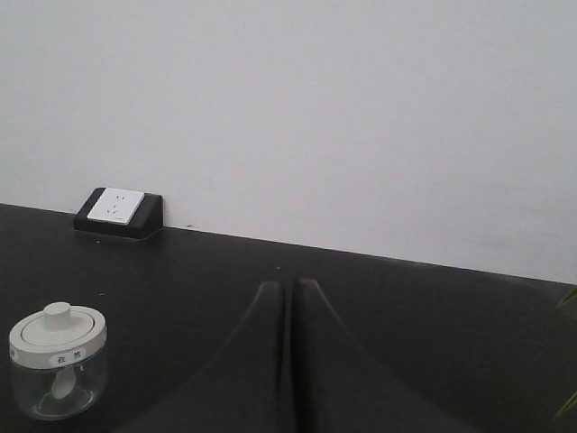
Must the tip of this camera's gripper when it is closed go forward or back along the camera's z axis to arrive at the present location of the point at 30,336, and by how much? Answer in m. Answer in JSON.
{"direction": "forward", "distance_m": 0.275}

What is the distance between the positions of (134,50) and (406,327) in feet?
2.269

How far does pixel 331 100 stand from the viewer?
2.655ft

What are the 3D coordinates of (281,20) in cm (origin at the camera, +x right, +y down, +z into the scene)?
(-1.9, -32.1, 78.4)

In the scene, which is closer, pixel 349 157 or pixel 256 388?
pixel 256 388

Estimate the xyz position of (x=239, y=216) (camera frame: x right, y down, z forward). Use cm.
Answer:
(-10.9, 3.1, 90.6)

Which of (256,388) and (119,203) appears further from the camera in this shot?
(119,203)

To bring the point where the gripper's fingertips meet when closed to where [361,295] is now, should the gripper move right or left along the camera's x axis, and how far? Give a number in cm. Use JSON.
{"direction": "right", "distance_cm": 11.0}

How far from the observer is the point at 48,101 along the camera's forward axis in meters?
0.908

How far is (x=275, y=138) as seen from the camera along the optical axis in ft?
2.779

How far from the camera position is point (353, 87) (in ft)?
2.610

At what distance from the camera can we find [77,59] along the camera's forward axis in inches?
34.28

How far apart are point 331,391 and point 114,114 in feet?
3.019

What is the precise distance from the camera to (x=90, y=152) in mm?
923

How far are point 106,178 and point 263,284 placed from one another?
45.7cm

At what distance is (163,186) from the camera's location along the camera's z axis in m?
0.916

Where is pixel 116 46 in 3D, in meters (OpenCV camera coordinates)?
(-0.337, -0.298, 0.849)

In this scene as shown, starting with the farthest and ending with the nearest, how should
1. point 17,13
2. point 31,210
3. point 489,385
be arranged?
point 31,210 → point 17,13 → point 489,385

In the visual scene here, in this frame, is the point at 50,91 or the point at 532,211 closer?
the point at 532,211

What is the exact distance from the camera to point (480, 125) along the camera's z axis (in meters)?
0.784

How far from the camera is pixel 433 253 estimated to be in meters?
0.861

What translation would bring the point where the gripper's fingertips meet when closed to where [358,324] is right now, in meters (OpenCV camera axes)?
(0.093, 0.143, 0.503)

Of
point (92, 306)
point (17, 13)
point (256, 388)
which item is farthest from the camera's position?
point (17, 13)

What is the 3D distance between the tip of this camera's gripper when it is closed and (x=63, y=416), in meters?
0.393

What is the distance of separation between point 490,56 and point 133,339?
701mm

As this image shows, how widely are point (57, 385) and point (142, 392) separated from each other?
0.296ft

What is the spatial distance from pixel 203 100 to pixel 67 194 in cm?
38.1
